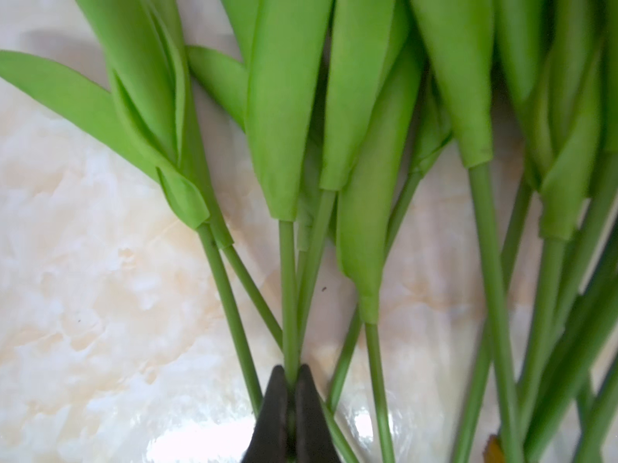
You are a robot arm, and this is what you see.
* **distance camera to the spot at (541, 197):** 79mm
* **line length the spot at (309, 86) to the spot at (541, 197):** 73mm
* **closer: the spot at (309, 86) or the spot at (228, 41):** the spot at (309, 86)
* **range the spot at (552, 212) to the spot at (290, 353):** 85mm
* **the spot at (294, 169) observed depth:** 80mm
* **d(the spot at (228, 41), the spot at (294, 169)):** 67mm
